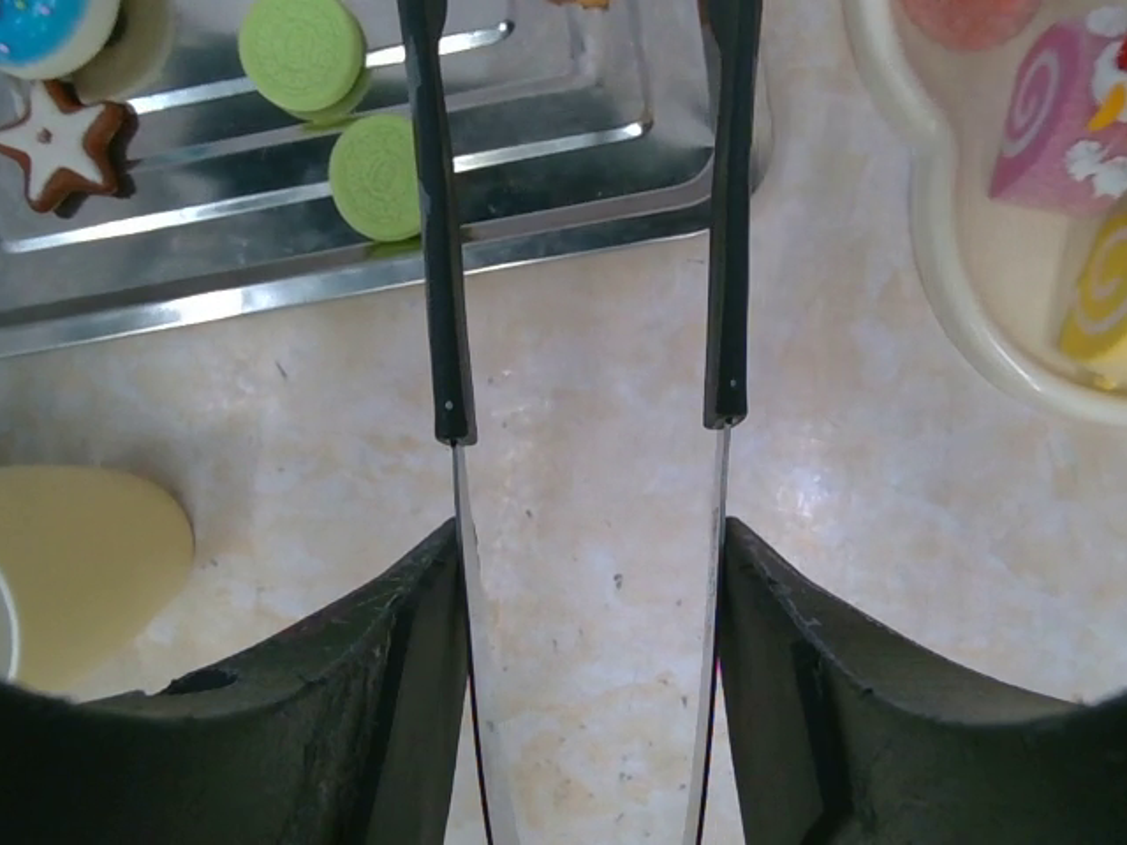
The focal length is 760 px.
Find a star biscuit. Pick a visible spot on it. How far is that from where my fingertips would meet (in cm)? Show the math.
Where the fingertips would meet: at (596, 532), depth ~ 14.9 cm
Star biscuit: at (60, 145), depth ~ 28.4 cm
Forward = object depth - fingertip depth = 28.4 - 14.9 = 13.5 cm
Right of the fingertips ~ -20.6 cm
Down from the fingertips ~ -12.7 cm
Straight-line distance = sqrt(forward**2 + right**2 + down**2) = sqrt(13.5**2 + (-20.6)**2 + (-12.7)**2) = 27.7 cm
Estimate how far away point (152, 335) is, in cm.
30.1
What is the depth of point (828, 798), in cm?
7.3
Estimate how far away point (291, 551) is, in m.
0.308
